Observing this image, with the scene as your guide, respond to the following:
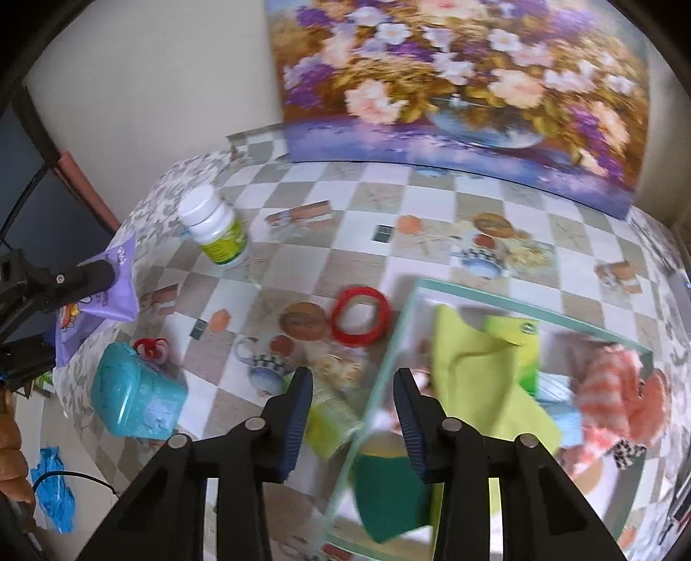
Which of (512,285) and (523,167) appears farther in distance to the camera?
(523,167)

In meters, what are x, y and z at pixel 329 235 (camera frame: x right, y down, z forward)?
(-0.024, -0.082, 0.307)

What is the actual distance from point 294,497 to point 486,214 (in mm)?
365

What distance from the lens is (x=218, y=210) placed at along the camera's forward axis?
9.76 inches

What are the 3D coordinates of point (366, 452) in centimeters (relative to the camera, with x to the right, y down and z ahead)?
(1.2, 10.7, 17.0)

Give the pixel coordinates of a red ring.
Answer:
(361, 322)

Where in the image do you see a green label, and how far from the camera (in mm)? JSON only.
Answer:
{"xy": [226, 248], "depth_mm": 280}

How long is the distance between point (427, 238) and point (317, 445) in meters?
0.233

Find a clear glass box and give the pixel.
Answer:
(475, 298)

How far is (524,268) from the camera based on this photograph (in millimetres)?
242

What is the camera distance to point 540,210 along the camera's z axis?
0.273 metres

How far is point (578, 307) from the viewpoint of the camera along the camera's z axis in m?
0.208

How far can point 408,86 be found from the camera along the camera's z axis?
0.260m

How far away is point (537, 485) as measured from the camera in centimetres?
4.5

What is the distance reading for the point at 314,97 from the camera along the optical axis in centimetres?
30.7

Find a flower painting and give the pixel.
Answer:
(467, 86)

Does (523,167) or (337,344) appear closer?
(337,344)

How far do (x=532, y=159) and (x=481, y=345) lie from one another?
0.297m

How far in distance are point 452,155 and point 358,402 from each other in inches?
13.39

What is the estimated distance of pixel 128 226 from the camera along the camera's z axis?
46.4cm

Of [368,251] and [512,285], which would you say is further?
[368,251]

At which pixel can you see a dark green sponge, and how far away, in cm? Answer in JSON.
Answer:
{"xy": [385, 492], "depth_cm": 14.9}

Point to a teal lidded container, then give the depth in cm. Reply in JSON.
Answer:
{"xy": [134, 393], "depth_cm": 16.7}
